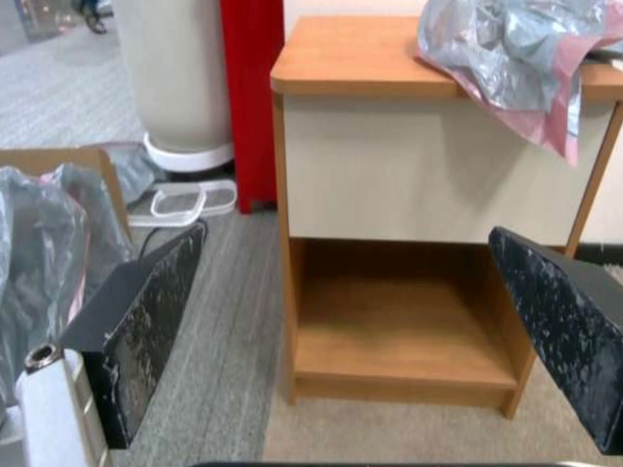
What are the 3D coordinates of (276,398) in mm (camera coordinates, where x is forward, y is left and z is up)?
(631, 64, -223)

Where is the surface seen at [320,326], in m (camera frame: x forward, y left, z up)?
(0.646, -0.015, -0.129)

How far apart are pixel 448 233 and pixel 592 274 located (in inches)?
14.83

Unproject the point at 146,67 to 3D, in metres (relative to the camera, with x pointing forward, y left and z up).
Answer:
(0.964, 0.462, 0.348)

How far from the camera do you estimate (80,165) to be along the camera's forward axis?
2.611 feet

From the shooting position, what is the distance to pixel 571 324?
8.4cm

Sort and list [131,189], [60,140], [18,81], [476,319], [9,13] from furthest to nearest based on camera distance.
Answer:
1. [9,13]
2. [18,81]
3. [60,140]
4. [131,189]
5. [476,319]

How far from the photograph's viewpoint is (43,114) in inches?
64.44

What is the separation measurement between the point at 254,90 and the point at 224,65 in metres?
0.17

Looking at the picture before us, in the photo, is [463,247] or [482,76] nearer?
[482,76]

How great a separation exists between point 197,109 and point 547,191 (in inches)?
35.38

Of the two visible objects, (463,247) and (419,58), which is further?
(463,247)

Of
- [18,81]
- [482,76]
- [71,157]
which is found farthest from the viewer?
[18,81]

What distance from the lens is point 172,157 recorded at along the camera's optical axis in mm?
1089

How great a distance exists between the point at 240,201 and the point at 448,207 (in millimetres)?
708

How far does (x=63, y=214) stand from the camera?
2.062 ft

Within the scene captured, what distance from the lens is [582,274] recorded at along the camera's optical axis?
0.09 meters

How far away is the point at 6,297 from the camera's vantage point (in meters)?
0.57

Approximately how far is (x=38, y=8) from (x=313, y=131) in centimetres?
447.3

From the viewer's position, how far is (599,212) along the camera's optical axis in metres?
0.80

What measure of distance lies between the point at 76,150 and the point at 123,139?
715 mm

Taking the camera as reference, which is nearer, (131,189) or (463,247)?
(463,247)

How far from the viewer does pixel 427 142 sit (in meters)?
0.40
